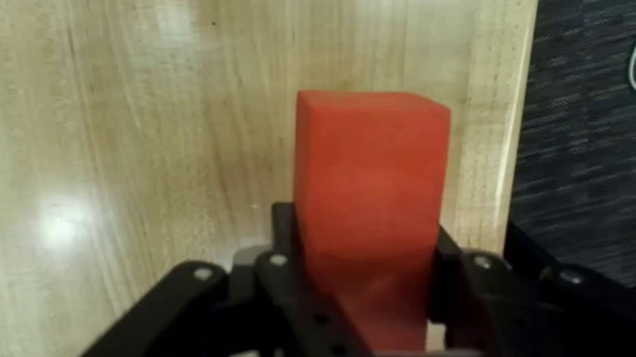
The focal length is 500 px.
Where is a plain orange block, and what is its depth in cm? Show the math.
Position in the image: (371, 145)
Endpoints: (298, 217), (438, 223)
Size in the image = √((438 - 298)² + (223 - 217)²) = 140 px
Physical size ≈ 3.9 cm
Depth = focal length × physical size / size in the image = 500 × 3.9 / 140 = 13.9 cm
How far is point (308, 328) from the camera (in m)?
0.09
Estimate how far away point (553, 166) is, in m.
1.29
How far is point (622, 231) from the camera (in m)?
1.34
